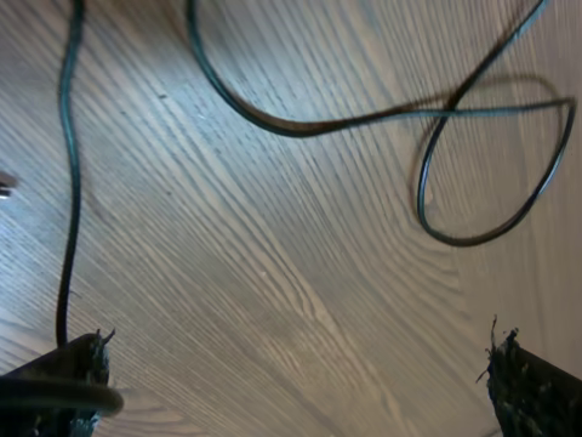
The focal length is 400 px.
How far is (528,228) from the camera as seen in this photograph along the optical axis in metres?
0.376

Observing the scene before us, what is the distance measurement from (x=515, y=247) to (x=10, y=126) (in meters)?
0.416

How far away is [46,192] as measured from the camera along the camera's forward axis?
0.726 ft

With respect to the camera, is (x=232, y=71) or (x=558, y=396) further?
(x=232, y=71)

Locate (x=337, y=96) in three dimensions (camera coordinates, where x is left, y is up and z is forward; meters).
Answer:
(-0.029, 0.076, 0.246)

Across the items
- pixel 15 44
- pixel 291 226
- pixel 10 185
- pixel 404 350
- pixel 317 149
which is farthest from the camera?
pixel 404 350

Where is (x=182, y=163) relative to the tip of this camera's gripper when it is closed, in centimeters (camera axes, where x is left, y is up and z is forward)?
(6.7, 6.7, 14.2)

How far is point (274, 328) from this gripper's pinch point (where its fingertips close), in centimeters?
24.5

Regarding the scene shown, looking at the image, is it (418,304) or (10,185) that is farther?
(418,304)

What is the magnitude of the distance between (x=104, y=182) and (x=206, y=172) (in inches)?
2.27

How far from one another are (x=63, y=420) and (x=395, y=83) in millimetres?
245

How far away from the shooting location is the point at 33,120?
0.202m

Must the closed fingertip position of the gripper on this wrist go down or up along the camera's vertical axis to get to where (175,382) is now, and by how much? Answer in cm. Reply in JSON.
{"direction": "down", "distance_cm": 10.2}

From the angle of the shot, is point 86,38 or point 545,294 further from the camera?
point 545,294

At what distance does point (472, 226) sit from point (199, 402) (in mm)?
289

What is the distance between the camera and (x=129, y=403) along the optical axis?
12.70 inches

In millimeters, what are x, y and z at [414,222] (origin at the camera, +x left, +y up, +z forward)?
(-102, -4, 323)

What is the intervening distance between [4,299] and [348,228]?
231 mm

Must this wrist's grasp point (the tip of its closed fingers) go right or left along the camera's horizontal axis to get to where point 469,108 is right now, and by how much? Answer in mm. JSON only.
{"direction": "right", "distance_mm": 129}

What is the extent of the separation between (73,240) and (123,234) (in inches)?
1.09

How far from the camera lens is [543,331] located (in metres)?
0.496

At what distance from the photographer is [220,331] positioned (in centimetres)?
31.5

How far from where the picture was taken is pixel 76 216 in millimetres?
234

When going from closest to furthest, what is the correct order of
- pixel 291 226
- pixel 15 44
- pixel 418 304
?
1. pixel 15 44
2. pixel 291 226
3. pixel 418 304

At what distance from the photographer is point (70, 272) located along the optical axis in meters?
0.250

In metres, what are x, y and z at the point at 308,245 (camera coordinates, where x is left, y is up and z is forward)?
(-0.014, -0.021, 0.299)

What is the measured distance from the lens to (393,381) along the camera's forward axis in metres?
0.437
